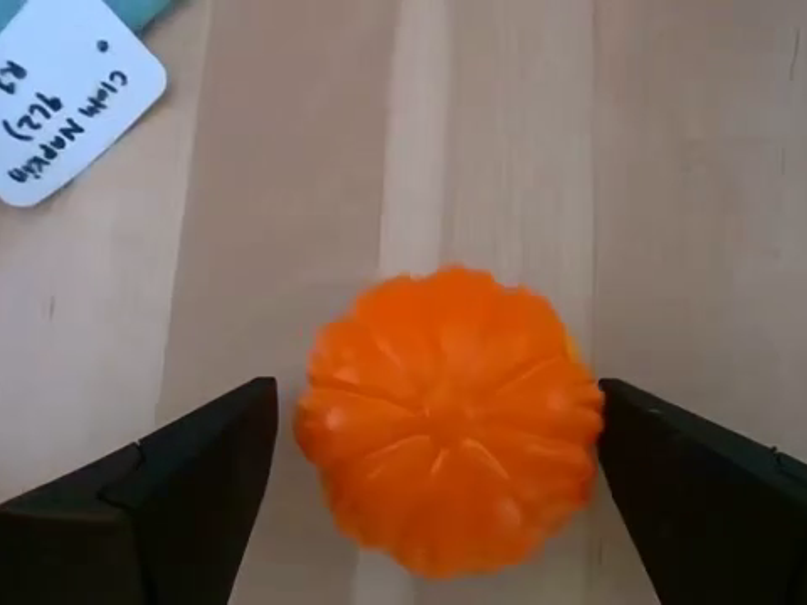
Q: Alignment to the white tag, two components please: lateral and vertical.
A: For the TCP to aim directly at the white tag, the required in-plane correction is 9.5 centimeters to the left and 5.6 centimeters up.
Q: gap between jaw tips and the pumpkin?
A: The straight-line distance between the gripper tips and the pumpkin is 2.2 centimeters.
Q: How far to go forward till I'm level with the white tag?
A: Projected onto the approach axis, the distance from the fingertips to the white tag comes to 4.0 centimeters.
